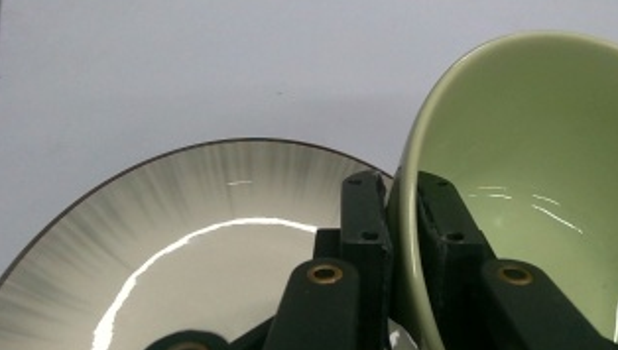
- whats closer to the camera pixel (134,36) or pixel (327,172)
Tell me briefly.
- Measured from the camera, the closer of pixel (134,36) and pixel (327,172) is pixel (327,172).
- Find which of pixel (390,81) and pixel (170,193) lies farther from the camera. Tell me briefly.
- Between pixel (170,193) and pixel (390,81), the one that lies farther from the camera is pixel (390,81).
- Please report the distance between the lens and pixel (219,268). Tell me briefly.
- Pixel (219,268) lies at roughly 17.9 centimetres from the camera.
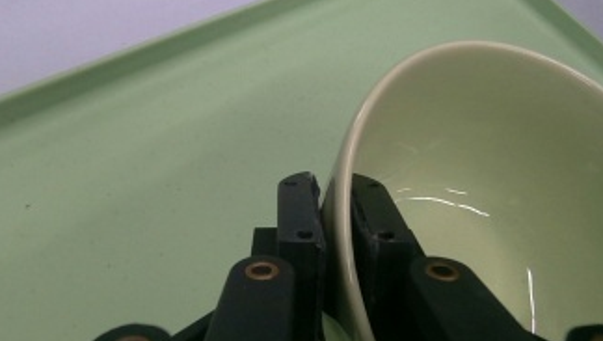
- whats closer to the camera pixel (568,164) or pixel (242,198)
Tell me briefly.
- Measured from the camera, the closer of pixel (568,164) and pixel (242,198) is pixel (568,164).
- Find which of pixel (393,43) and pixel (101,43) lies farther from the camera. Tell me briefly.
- Between pixel (101,43) and pixel (393,43), the one that lies farther from the camera is pixel (393,43).
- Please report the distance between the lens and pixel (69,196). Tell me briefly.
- Pixel (69,196) lies at roughly 13.1 centimetres from the camera.
